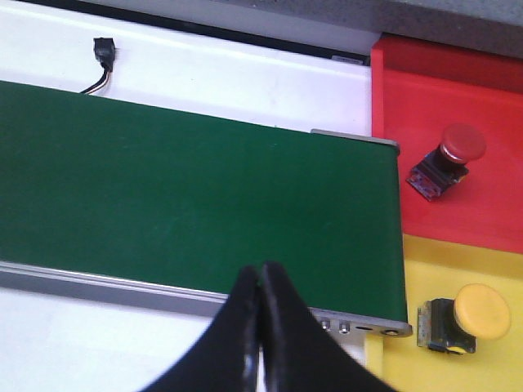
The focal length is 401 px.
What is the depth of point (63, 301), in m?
0.32
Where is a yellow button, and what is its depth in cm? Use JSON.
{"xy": [466, 317], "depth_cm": 27.3}
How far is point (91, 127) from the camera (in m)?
0.32
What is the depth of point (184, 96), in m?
0.44
